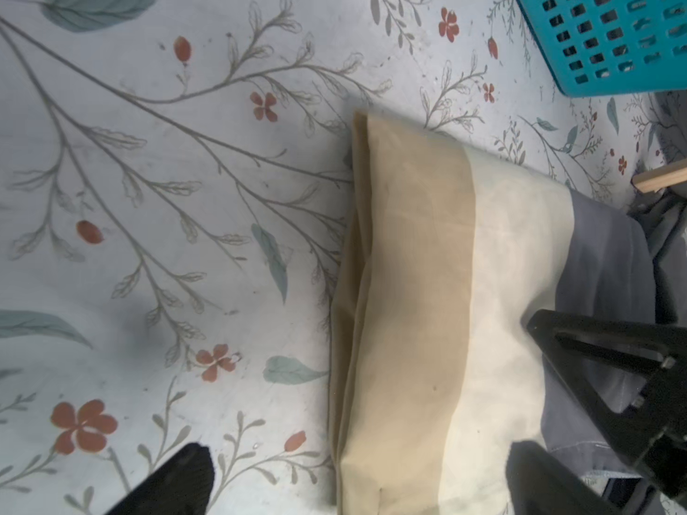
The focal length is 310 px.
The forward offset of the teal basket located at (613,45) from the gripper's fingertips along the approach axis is 6.5 inches.
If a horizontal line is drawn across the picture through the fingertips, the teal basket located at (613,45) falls above it.
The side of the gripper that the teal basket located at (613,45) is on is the right.
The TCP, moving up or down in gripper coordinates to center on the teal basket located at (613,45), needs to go 4.7 inches up.
